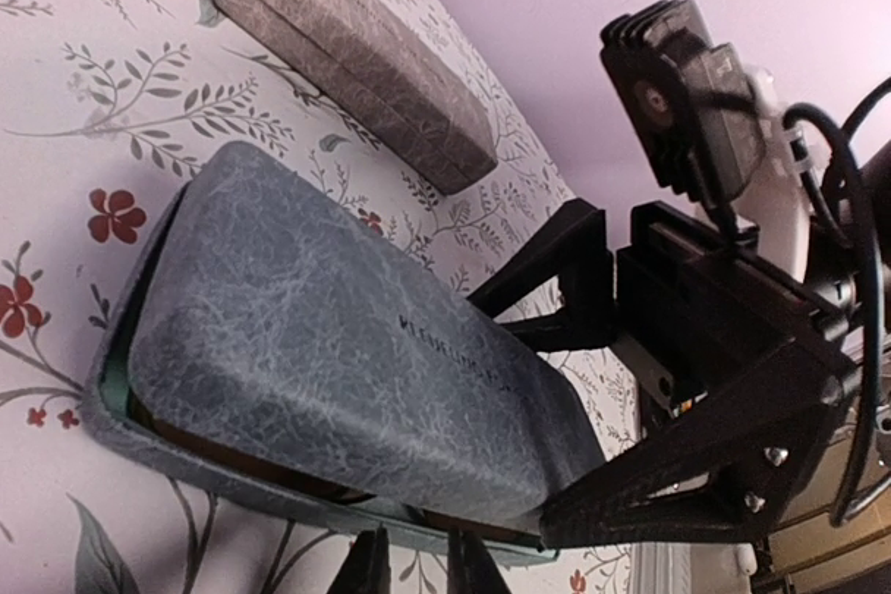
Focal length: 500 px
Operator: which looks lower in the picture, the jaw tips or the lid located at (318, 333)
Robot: the jaw tips
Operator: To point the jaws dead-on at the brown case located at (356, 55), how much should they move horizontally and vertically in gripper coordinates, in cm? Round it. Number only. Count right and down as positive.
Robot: (-3, -10)
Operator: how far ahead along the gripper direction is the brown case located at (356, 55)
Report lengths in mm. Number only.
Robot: 157
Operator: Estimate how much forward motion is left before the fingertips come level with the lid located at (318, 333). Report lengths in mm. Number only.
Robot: 7
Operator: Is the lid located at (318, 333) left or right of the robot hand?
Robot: left
